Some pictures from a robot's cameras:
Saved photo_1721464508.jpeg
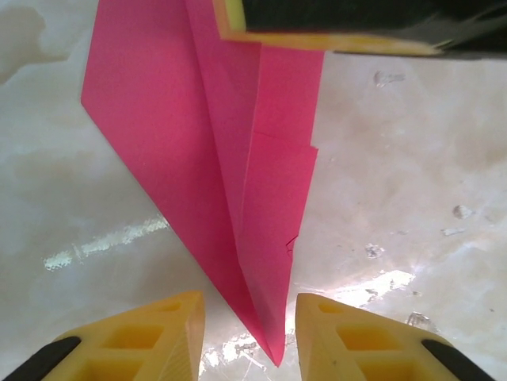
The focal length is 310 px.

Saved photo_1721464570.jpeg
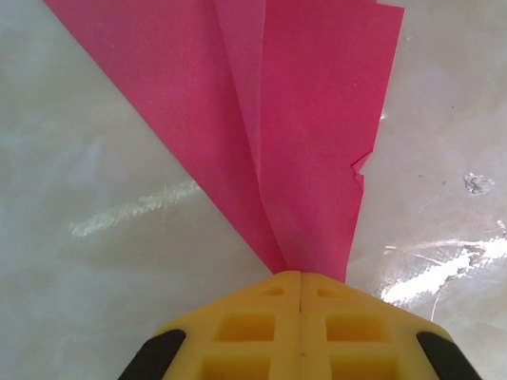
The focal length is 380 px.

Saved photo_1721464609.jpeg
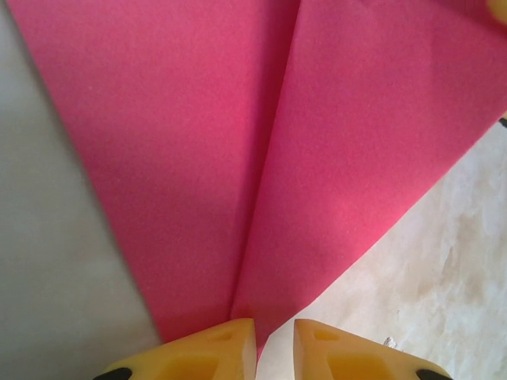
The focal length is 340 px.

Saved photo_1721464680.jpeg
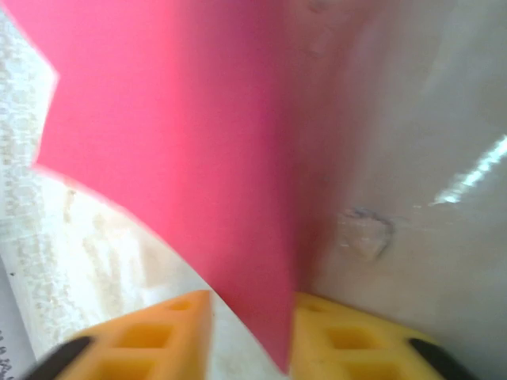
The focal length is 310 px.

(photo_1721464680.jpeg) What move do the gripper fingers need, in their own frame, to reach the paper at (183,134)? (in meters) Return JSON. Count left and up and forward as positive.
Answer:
{"left_m": 0.025, "up_m": 0.040, "forward_m": 0.045}
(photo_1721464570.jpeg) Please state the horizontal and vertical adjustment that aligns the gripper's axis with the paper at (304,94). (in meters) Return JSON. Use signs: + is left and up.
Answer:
{"left_m": -0.001, "up_m": 0.042}
